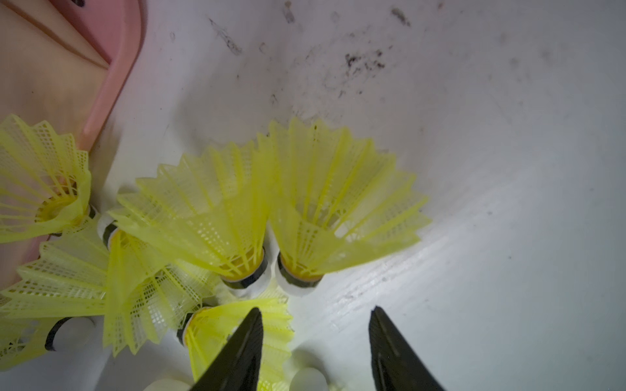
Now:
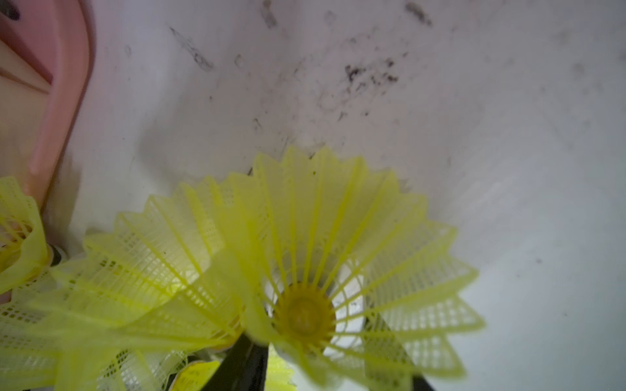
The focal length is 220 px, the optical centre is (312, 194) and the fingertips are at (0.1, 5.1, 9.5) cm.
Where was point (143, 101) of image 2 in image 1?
[181, 78]
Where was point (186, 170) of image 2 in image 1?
[212, 137]
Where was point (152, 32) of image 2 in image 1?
[194, 22]
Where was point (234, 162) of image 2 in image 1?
[252, 130]
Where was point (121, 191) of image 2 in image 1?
[154, 155]
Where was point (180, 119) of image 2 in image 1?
[211, 93]
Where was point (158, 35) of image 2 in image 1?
[198, 24]
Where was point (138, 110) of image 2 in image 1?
[176, 85]
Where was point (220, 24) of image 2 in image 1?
[249, 18]
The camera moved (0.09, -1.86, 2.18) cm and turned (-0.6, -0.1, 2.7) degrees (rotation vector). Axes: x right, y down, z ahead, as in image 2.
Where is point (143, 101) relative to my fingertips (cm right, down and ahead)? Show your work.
In image 1: (181, 78)
Lens distortion: small
Corrected for the turn = (181, 78) rotated by (0.6, 0.1, -2.7) degrees = (175, 82)
Parallax in x = 175 - 143 = 32 px
Pixels from centre = 175 - 312 = -137 px
Depth = (focal length · move right - pixels from centre · move ahead) / parallax = (220 · 0.09 - (-137) · 2.18) / 32 = (19.8 - (-298.66)) / 32 = 318.46 / 32 = 10.0 cm
Right of the camera ≈ -7.7 cm
Down from the camera ≈ -3.9 cm
Offset = (right, down, depth) - fingertips = (-7.7, -3.9, 10.0) - (0.1, 5.1, 9.5) = (-7.8, -9.0, 0.5) cm
Between the fingers? no
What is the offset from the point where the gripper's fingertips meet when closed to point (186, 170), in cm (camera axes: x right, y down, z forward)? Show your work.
In image 1: (212, 137)
Lens distortion: small, but non-square pixels can throw off triangulation
Estimated depth ≈ 10.2 cm
Right of the camera = (x - centre x) · depth / focal length = (186 - 312) · 10.2 / 220 = -5.8 cm
Down from the camera = (y - centre y) · depth / focal length = (170 - 194) · 10.2 / 220 = -1.1 cm
Offset = (right, down, depth) - fingertips = (-5.8, -1.1, 10.2) - (0.1, 5.1, 9.5) = (-5.9, -6.2, 0.7) cm
Between the fingers? no
